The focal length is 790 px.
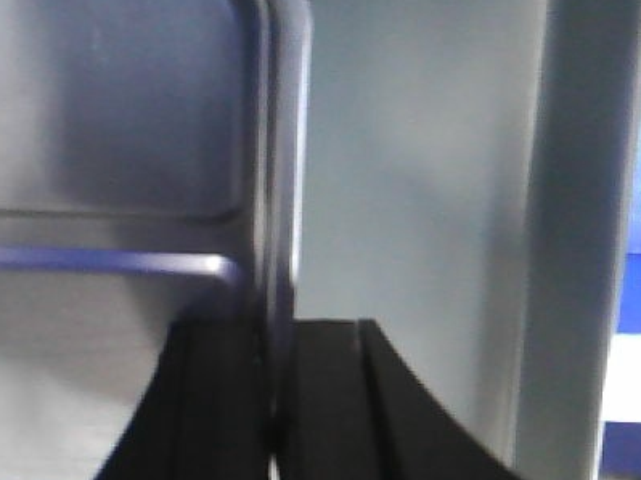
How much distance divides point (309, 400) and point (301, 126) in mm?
34

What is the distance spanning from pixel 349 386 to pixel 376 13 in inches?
2.59

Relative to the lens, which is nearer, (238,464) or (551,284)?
(238,464)

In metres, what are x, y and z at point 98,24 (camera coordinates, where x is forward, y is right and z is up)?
(0.103, -0.030, 0.029)

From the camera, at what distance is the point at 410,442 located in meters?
0.083

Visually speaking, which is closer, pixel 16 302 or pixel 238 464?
pixel 238 464

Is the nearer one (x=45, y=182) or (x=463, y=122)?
(x=45, y=182)

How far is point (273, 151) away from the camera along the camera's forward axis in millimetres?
104

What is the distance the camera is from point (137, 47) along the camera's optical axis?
105 millimetres

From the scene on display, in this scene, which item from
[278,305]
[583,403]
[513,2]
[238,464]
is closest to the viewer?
[238,464]

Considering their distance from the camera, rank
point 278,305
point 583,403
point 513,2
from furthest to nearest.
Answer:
1. point 583,403
2. point 513,2
3. point 278,305

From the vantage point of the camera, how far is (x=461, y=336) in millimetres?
171

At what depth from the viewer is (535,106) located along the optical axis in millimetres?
151

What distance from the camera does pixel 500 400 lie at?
178mm

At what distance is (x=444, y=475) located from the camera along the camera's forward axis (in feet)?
0.255

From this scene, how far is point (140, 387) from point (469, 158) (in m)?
0.074

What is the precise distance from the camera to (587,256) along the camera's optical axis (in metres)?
0.158

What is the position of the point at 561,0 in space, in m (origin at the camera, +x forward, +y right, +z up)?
(0.141, 0.042, 0.042)

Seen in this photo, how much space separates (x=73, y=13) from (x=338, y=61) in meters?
0.050

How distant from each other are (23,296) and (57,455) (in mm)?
31

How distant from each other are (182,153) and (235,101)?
0.011 m

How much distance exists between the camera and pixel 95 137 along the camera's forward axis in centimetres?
11.0

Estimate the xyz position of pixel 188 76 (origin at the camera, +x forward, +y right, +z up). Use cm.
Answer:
(10.6, -1.8, 2.2)
